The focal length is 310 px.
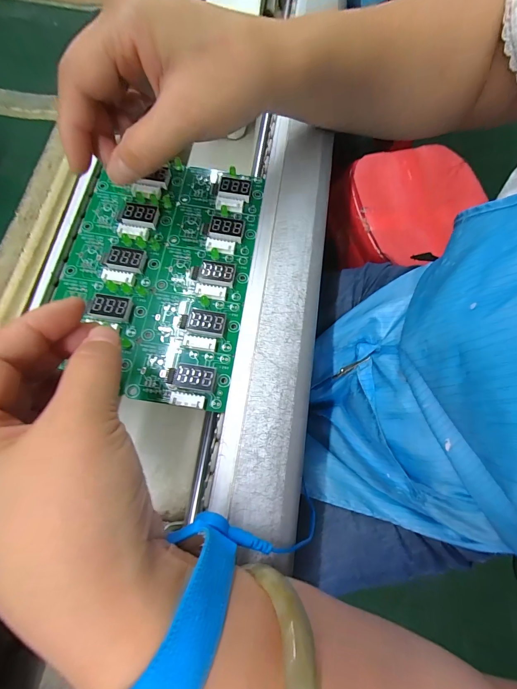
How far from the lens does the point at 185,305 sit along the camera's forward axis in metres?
0.210

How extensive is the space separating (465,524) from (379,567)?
11.5 cm

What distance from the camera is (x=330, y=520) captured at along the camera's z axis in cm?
34.8

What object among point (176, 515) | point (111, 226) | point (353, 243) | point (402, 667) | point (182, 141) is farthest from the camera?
point (353, 243)

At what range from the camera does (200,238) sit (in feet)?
0.749

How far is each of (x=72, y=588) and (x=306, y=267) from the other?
19.2cm

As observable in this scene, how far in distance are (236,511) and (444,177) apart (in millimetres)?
762

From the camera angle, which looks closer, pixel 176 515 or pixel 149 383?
pixel 149 383

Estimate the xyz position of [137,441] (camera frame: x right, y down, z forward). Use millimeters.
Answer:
(-107, 86, 276)

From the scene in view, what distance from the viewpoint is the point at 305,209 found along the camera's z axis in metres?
0.228

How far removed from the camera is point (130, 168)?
17.8 centimetres

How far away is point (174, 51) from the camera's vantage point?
150 mm

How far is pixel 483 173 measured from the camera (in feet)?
2.105

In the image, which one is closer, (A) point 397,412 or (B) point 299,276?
(B) point 299,276

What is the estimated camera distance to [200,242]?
22.8 cm

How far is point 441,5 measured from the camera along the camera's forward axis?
0.711ft

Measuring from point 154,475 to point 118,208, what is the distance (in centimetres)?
21.8

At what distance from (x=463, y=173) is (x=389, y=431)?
2.052ft

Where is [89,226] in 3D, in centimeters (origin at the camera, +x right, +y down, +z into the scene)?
(-12.2, -8.5, 22.6)

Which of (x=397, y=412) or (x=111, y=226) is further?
(x=397, y=412)

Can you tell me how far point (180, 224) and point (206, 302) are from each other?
0.219 feet

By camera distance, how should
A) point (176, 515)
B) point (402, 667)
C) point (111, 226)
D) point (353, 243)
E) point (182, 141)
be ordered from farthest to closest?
point (353, 243) → point (176, 515) → point (111, 226) → point (182, 141) → point (402, 667)

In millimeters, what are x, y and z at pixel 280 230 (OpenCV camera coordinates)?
(15, -80, 220)
